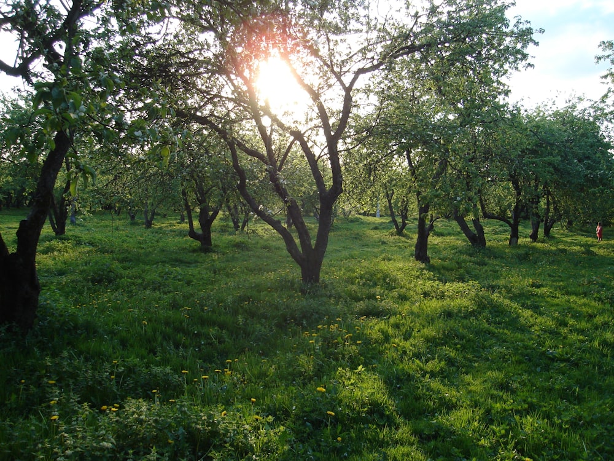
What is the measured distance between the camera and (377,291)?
11961 millimetres

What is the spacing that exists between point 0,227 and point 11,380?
32688mm

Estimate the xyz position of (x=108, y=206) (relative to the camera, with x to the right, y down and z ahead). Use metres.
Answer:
(-8.47, -1.04, 15.80)

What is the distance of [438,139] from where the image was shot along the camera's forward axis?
11.0m

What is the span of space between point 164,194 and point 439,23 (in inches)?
512

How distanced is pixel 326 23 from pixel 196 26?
355 cm

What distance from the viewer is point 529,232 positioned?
1443 inches

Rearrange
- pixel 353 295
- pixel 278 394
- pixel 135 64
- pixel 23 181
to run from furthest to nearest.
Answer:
pixel 23 181 > pixel 353 295 > pixel 135 64 > pixel 278 394

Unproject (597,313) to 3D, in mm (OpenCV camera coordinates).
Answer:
(7565, 2165, 9609)

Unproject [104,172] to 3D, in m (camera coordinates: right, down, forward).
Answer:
(-6.78, -1.95, 12.38)

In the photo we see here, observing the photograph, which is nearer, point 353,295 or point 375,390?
point 375,390

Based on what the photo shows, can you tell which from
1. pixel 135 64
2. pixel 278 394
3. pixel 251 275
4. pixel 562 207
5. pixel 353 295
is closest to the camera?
pixel 278 394

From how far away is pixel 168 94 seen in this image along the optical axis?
6051 millimetres

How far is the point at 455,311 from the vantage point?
9820 mm

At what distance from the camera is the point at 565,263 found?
17844 millimetres

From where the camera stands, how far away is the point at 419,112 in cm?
1240

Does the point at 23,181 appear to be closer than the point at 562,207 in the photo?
No

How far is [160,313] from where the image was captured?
8.56m

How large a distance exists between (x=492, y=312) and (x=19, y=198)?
68.5m

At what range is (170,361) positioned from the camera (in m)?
6.43

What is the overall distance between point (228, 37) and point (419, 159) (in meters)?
8.04

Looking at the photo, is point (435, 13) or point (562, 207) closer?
point (435, 13)

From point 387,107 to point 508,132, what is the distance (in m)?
4.83
